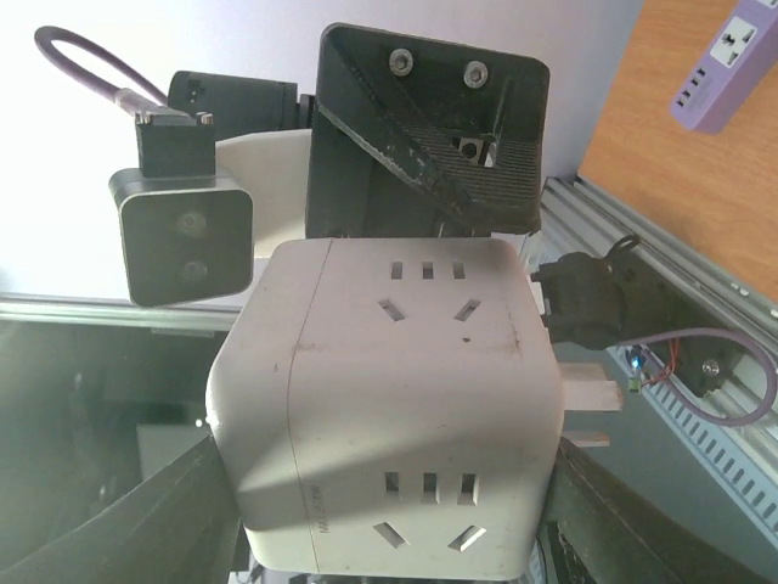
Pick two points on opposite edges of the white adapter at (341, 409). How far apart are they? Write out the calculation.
Actual size: about 5.7 cm
Edges: (208, 409), (562, 409)
Apparent size = 562 - 208 = 354 px
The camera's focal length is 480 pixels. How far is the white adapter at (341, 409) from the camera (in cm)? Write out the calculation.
Depth = focal length * actual size / apparent size = 480 * 5.7 / 354 = 7.7 cm
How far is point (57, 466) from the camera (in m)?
1.83
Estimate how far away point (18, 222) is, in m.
0.67
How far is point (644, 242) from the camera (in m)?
0.55
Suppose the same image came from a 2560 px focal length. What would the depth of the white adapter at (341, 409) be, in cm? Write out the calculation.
Depth = focal length * actual size / apparent size = 2560 * 5.7 / 354 = 41.2 cm
